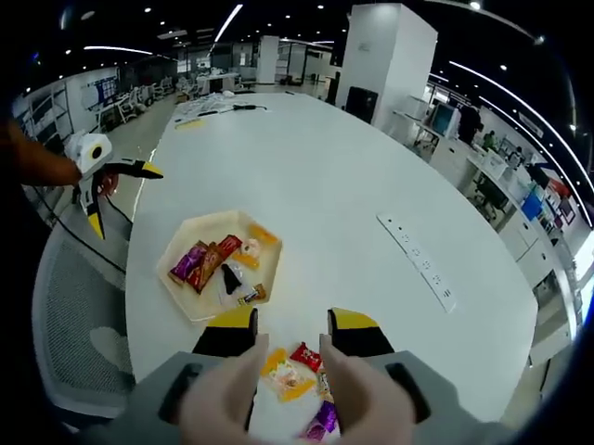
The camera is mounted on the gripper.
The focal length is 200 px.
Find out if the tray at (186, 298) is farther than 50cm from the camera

no

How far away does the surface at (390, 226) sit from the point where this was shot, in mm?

It's roughly 437mm from the lens.

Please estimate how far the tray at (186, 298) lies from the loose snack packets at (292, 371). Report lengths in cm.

Approximately 19.7cm.

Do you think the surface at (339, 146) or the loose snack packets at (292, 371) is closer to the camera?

The loose snack packets at (292, 371), it seems.

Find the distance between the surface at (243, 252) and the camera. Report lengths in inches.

Depth: 12.7in.

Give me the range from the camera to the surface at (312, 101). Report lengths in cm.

134.5cm or so.

